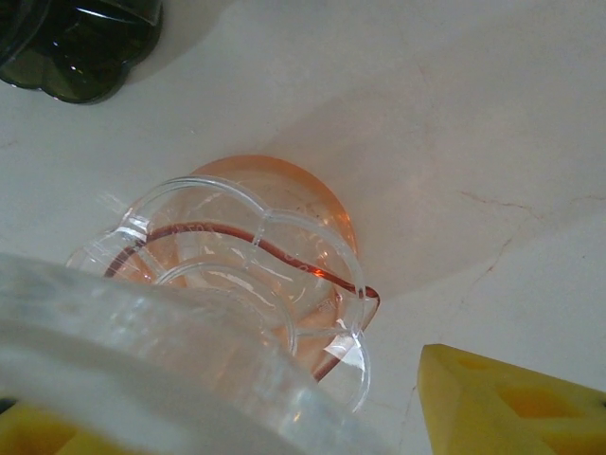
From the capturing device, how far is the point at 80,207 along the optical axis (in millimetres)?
203

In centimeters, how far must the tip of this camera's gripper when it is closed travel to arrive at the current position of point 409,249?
11.9

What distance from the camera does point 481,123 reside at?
0.588 ft

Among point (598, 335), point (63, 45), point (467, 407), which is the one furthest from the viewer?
point (598, 335)

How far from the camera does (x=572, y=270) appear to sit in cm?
19.3

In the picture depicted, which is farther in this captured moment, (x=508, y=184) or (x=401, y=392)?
(x=401, y=392)

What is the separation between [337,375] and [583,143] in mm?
176

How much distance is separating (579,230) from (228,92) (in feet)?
0.625

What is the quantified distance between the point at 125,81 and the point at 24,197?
0.291 ft

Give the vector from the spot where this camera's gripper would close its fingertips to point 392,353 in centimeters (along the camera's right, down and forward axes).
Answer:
(5.1, 3.8, 11.7)

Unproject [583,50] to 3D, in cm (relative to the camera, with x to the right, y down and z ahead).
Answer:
(12.9, -8.1, 16.9)

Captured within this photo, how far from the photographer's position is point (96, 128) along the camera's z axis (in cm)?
19.2

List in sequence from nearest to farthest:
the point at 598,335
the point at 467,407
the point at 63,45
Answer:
the point at 467,407 < the point at 63,45 < the point at 598,335

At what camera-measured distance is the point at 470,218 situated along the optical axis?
0.190 m

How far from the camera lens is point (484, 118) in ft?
0.586

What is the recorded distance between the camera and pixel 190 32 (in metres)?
0.178

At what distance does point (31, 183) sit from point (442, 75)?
0.727ft

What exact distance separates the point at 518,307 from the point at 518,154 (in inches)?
3.24

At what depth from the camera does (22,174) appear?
201 mm

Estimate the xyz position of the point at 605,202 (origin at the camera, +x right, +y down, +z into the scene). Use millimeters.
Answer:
(152, -13, 184)

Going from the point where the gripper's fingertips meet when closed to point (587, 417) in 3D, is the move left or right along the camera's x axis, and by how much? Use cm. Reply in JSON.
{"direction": "right", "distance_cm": 4.4}

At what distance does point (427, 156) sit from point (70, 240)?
19.9cm

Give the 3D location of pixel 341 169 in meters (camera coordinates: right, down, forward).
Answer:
(0.020, -0.030, 0.189)

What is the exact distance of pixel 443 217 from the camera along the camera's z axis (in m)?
0.191

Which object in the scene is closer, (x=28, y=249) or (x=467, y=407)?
(x=467, y=407)

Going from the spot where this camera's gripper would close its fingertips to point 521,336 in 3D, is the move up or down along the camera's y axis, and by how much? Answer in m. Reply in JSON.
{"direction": "down", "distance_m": 0.027}

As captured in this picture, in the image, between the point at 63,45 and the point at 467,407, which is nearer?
the point at 467,407
